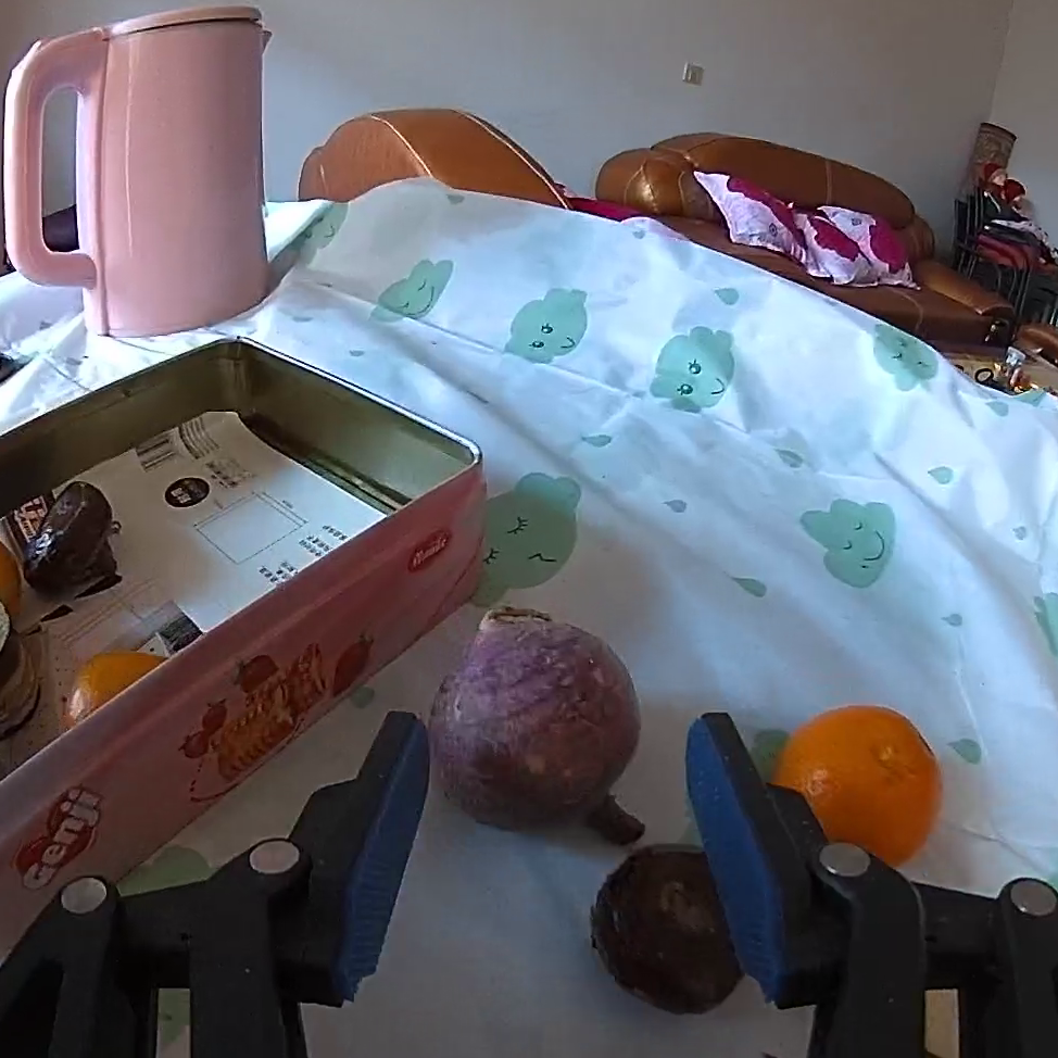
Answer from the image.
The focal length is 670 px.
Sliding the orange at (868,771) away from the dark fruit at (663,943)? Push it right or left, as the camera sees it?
right
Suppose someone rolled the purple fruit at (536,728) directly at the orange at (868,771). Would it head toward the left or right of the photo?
right
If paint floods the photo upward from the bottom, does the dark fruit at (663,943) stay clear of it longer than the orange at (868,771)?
no
